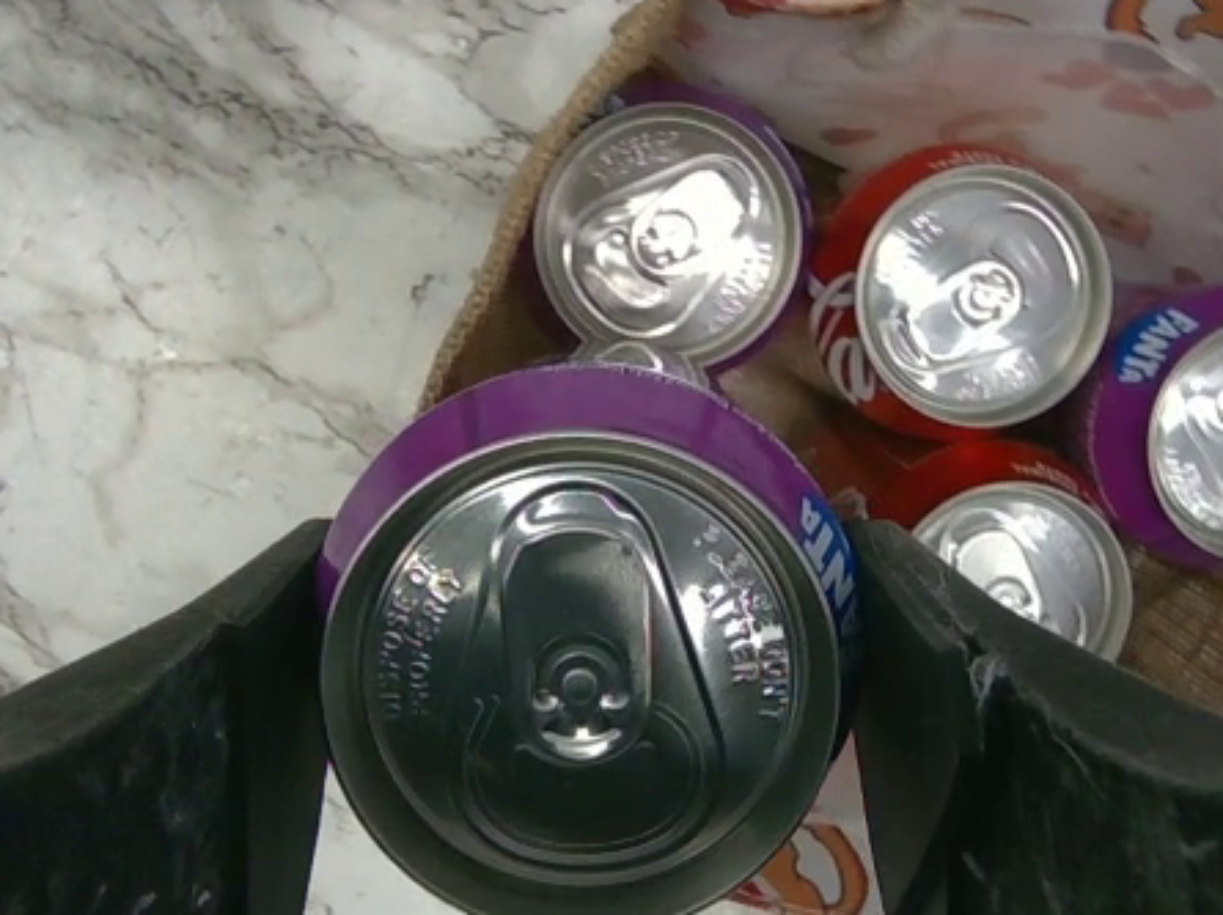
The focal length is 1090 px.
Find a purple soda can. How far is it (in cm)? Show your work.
Location: (584, 575)
Edge pixels: (325, 649), (853, 649)
Apparent span = 853 - 325 = 528 px
Physical span: about 5.7 cm
Distance = focal length * physical span / apparent span = 1090 * 5.7 / 528 = 11.8 cm
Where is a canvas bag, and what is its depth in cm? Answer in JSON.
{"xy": [1221, 144], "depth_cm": 21.7}
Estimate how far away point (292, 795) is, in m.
0.113
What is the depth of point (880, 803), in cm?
12.0
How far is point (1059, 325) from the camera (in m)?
0.225
